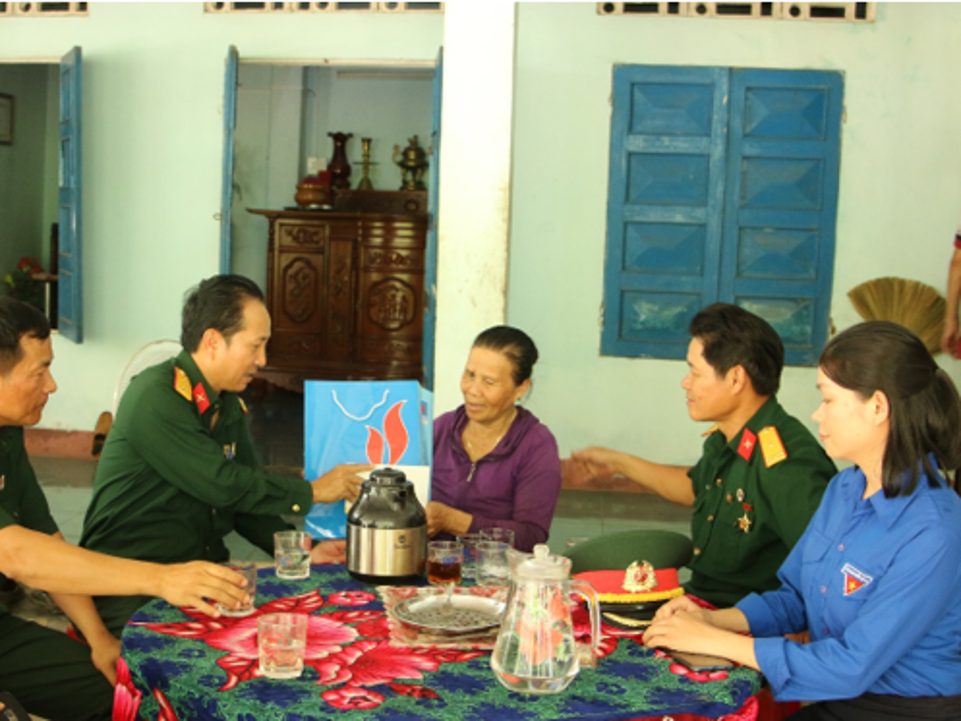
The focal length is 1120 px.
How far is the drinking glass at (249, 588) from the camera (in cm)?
212.1
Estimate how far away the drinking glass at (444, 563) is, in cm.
228.3
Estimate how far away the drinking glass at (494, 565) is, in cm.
237.3
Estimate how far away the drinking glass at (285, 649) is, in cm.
177.4
